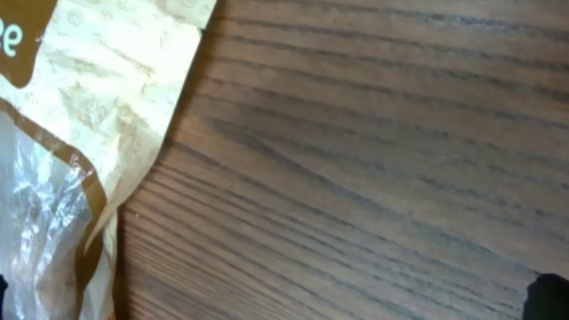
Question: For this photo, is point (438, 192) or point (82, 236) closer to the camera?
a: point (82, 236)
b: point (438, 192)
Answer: b

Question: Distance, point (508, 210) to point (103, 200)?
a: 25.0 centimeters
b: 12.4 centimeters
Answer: b

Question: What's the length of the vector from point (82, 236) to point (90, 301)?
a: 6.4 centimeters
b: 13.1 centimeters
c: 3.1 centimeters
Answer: c

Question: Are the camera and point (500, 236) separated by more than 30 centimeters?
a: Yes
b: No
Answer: b

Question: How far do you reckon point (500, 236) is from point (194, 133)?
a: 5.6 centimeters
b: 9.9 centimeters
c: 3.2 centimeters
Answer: b

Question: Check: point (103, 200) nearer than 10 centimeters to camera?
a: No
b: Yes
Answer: a

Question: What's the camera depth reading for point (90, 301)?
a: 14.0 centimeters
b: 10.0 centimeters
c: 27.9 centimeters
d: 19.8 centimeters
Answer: d

